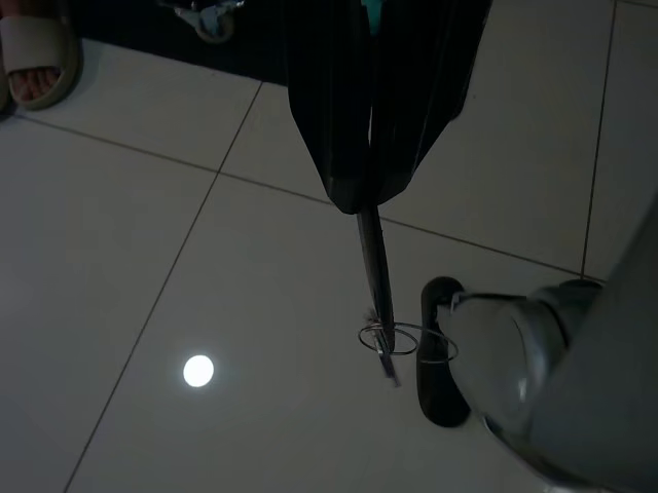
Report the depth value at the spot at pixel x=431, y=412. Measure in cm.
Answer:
51.8 cm.
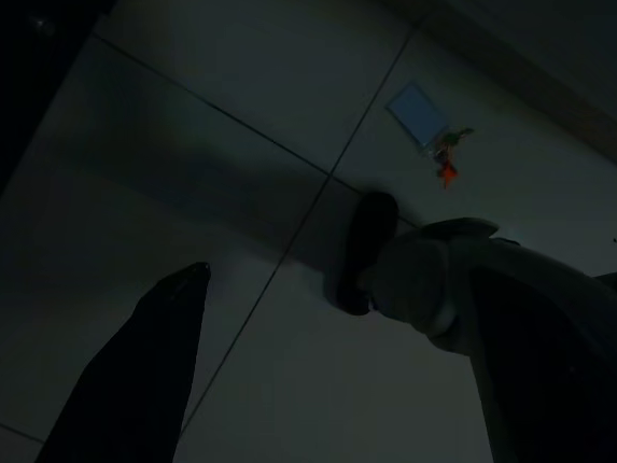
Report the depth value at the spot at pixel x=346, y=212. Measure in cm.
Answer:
63.3 cm.
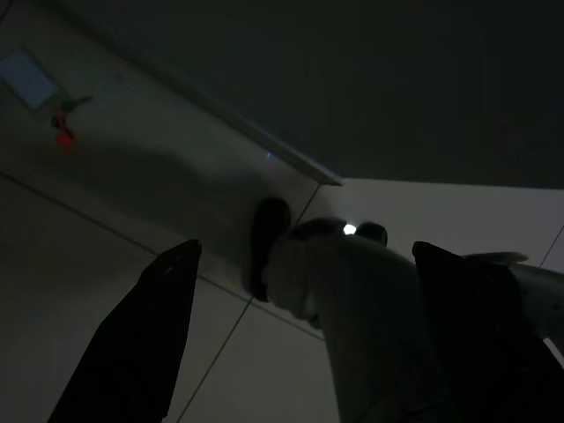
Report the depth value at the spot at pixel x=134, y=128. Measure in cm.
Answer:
56.4 cm.
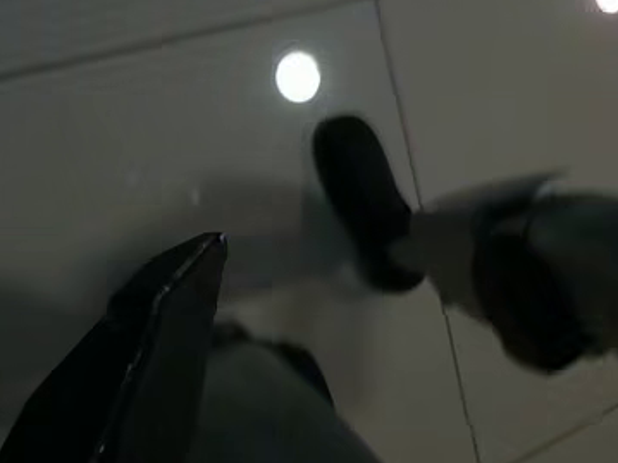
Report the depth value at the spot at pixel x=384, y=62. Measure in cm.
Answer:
64.2 cm.
